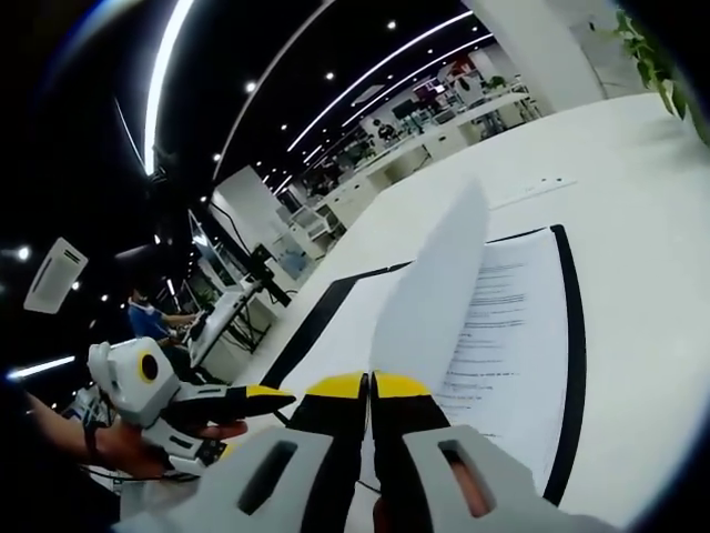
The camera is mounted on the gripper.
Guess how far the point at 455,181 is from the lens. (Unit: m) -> The camera is separated from the point at 455,181 by 0.57 m.
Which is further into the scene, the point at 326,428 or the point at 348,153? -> As for the point at 326,428 and the point at 348,153, the farther away is the point at 348,153.
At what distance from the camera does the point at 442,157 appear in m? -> Looking through the camera, the point at 442,157 is about 2.00 m away.
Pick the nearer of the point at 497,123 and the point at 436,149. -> When the point at 497,123 and the point at 436,149 are compared by distance to the camera, the closer is the point at 436,149.
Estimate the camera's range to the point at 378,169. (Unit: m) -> Measured from the camera, the point at 378,169 is 2.73 m away.
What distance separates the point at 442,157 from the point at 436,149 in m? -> The estimated distance from the point at 436,149 to the point at 442,157 is 0.09 m.
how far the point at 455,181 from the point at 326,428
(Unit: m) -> The estimated distance from the point at 326,428 to the point at 455,181 is 0.64 m.
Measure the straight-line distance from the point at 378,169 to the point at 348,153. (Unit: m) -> The real-world distance between the point at 378,169 and the point at 348,153 is approximately 2.59 m.
